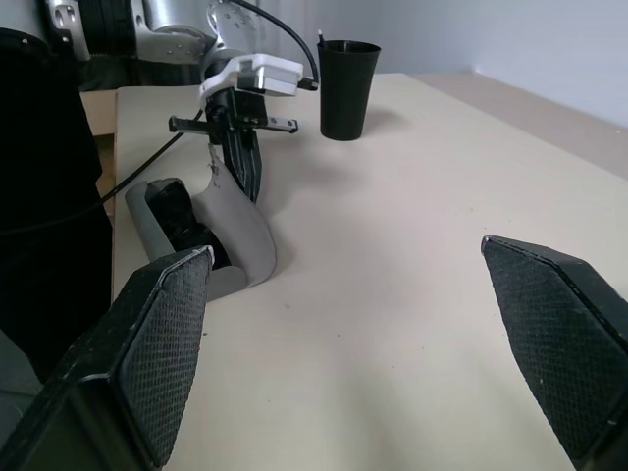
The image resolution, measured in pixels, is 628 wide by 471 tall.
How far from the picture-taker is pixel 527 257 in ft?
0.267

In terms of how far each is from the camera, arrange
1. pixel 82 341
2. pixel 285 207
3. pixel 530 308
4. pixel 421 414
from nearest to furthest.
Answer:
1. pixel 82 341
2. pixel 530 308
3. pixel 421 414
4. pixel 285 207

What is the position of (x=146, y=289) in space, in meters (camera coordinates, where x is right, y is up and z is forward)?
(-0.030, -0.010, 0.070)

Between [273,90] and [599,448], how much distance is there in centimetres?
30.0

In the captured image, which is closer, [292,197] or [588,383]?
[588,383]

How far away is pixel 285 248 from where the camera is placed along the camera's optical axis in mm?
330

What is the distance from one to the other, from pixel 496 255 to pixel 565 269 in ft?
0.075

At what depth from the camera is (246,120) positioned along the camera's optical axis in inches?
13.29

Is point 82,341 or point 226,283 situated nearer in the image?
point 82,341

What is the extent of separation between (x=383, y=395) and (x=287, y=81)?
0.797 ft

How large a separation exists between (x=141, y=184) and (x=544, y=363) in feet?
1.130

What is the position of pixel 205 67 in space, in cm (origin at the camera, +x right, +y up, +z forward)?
(-10.3, 15.8, 37.0)

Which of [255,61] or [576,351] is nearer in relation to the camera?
[576,351]

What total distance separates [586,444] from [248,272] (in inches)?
10.12

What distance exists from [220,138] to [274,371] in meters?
0.220

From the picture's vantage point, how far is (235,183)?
0.348 metres

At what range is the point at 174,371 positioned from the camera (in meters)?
0.073

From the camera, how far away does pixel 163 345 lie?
2.71 inches

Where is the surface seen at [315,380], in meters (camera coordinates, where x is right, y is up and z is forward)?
(0.002, -0.087, 0.228)

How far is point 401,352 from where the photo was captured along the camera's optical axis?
0.812ft

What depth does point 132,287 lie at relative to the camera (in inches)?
2.81

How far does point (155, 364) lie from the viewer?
2.59 inches

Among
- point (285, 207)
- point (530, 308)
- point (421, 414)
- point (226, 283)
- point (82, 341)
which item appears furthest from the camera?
point (285, 207)
